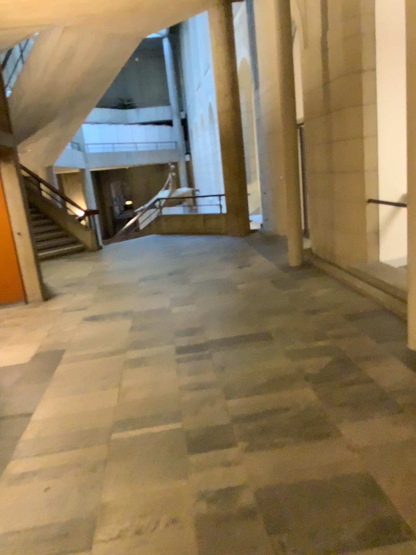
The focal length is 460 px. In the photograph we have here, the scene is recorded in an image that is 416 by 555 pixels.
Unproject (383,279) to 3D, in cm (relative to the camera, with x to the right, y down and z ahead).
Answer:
(192, 9, 497)

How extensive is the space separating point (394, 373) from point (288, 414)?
937 mm

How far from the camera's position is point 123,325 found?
195 inches

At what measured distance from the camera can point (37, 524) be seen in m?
2.17

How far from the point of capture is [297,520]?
79.9 inches

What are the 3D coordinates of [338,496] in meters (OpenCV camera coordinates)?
(0.62, 1.06, 2.15)

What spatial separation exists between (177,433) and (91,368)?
138cm

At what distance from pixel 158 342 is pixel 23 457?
5.89 feet

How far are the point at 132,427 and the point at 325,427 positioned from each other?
1.21 m

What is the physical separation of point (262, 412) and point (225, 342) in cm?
127

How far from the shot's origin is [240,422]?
9.37ft

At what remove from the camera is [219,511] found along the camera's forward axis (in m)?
2.13

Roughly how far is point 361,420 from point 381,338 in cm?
137

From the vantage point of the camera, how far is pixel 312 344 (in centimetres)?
394

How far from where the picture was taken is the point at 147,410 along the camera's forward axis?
313cm

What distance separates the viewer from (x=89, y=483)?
2.43 metres

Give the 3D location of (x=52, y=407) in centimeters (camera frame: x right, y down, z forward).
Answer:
(-113, 99, 332)

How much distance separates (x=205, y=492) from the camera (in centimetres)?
227
